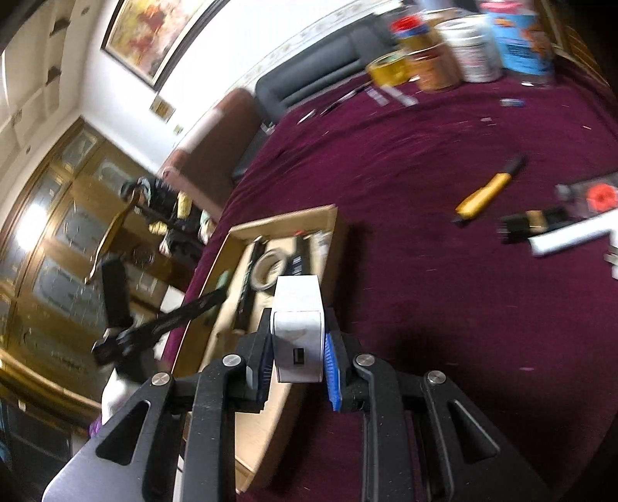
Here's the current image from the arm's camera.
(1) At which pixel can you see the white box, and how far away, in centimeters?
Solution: (297, 340), 10.3 cm
